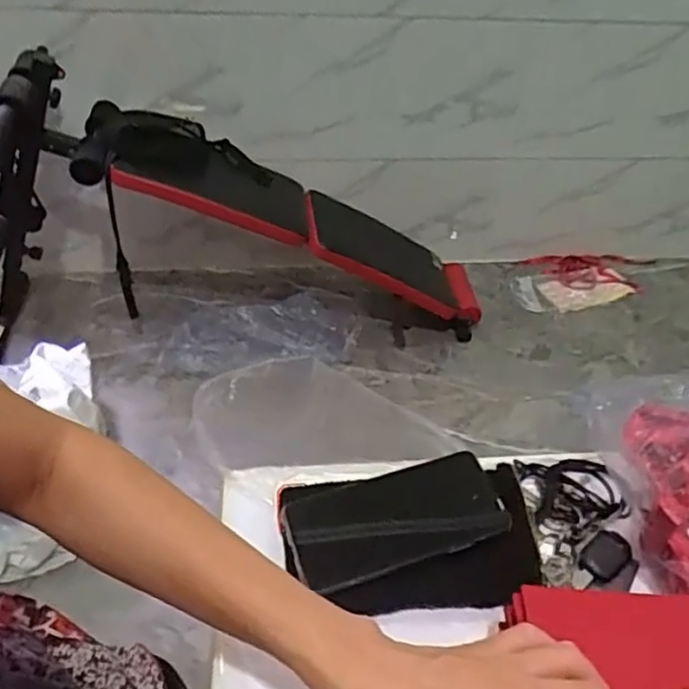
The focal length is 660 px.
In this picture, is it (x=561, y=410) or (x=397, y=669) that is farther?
(x=561, y=410)

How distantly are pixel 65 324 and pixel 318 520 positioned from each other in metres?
1.680

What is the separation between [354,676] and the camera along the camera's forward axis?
1.097 ft

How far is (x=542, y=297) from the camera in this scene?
200.3cm

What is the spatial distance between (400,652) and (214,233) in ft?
5.660

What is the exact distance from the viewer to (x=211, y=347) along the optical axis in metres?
1.798

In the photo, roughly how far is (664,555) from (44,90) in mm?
1591

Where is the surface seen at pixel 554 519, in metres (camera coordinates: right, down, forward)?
(0.169, 0.141, 0.532)

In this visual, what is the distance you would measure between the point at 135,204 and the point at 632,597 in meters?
1.805

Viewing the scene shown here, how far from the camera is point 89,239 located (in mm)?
1948

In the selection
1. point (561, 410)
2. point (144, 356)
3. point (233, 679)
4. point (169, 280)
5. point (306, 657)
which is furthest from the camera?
point (169, 280)

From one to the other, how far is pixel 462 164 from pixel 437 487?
1.508 metres

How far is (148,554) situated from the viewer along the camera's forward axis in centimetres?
37.2

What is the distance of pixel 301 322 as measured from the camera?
1.919 metres

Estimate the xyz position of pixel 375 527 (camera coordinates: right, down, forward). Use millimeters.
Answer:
(24, 141, 509)

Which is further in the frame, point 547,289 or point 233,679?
point 547,289

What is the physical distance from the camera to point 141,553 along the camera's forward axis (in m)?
0.373

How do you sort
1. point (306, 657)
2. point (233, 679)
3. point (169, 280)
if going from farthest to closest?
point (169, 280) → point (233, 679) → point (306, 657)

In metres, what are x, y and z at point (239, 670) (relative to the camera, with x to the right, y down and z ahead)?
(-0.072, 0.222, 0.449)

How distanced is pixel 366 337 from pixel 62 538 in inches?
59.99

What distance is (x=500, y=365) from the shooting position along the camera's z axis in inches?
70.79

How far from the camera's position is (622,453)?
23.30 inches

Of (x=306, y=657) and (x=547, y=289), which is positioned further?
(x=547, y=289)
